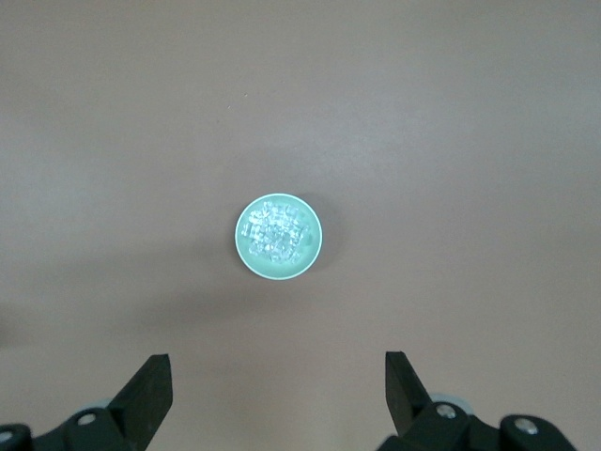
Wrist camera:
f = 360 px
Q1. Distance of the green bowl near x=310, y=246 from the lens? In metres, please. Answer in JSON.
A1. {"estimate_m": 0.587}

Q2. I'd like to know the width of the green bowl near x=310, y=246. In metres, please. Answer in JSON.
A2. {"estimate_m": 0.135}

